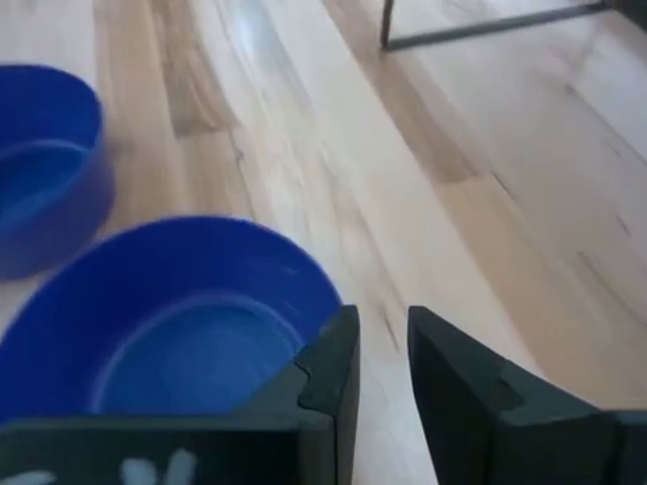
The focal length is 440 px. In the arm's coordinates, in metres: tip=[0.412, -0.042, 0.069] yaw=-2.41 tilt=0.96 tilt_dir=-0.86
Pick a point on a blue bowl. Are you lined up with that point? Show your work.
Blue bowl: at (11, 186)
Going straight down, the gripper lands at: (360, 406)
Offset right in the picture: about -0.190 m
Offset up in the picture: about 0.116 m
Picture right, in the arm's axes = (cos(yaw), sin(yaw)) = (cos(-2.41), sin(-2.41)) = (-0.744, -0.668)
Picture up, in the arm's axes = (-sin(yaw), cos(yaw)) = (0.668, -0.744)
Move = offset right * picture right + offset up * picture up = -0.190 * (-0.744, -0.668) + 0.116 * (0.668, -0.744) = (0.219, 0.041) m
Goal = tip + move = (0.412, -0.042) + (0.219, 0.041) = (0.631, -0.001) m
Length of the move = sqrt(0.219^2 + 0.041^2) = 0.223 m
Lined up (within 0.02 m)? 0.223 >= 0.02, so no
